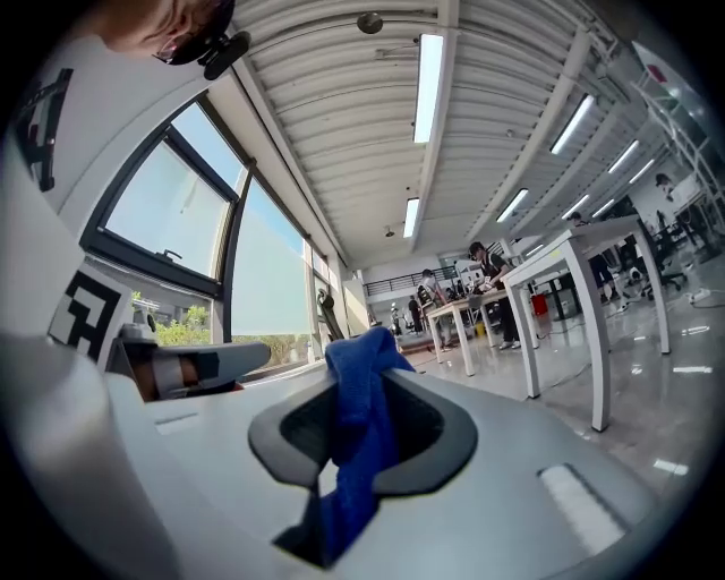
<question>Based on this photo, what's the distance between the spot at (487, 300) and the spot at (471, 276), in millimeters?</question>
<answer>Approx. 3115 mm</answer>
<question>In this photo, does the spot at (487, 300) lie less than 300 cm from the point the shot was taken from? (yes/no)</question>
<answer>Yes</answer>
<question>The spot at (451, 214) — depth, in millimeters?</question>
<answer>Approx. 3549 mm</answer>
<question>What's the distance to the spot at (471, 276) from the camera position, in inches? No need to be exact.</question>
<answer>Approx. 163 in</answer>
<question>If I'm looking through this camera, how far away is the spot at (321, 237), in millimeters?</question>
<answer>Approx. 3152 mm</answer>
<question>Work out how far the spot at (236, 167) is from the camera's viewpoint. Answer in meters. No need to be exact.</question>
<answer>Approx. 1.26 m</answer>
